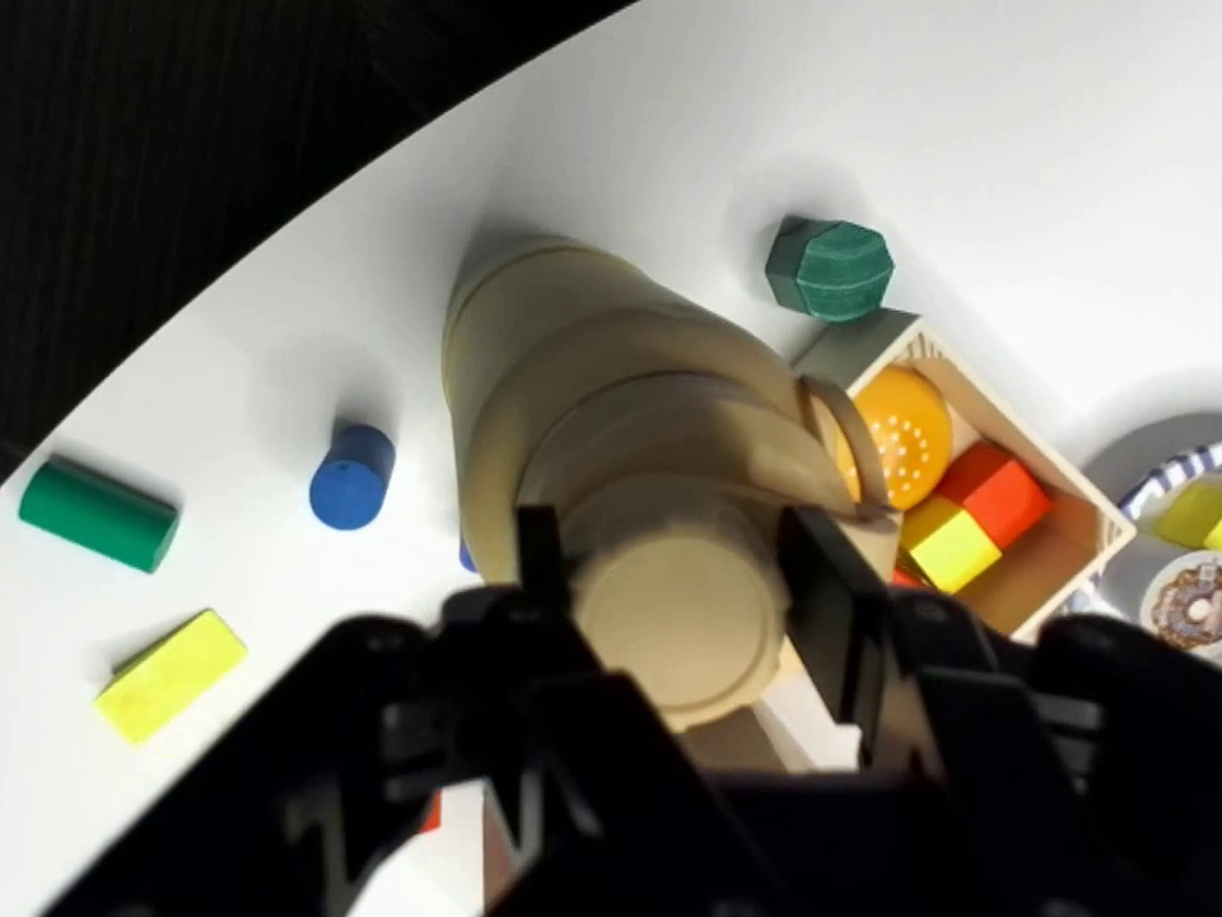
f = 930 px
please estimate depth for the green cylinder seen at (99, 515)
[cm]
40 cm
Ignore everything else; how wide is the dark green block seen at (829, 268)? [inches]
2 in
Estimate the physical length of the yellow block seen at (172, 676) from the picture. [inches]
3 in
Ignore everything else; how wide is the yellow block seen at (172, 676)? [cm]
3 cm
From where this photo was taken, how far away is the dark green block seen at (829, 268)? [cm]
37 cm
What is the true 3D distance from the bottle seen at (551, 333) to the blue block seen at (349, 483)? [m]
0.16 m
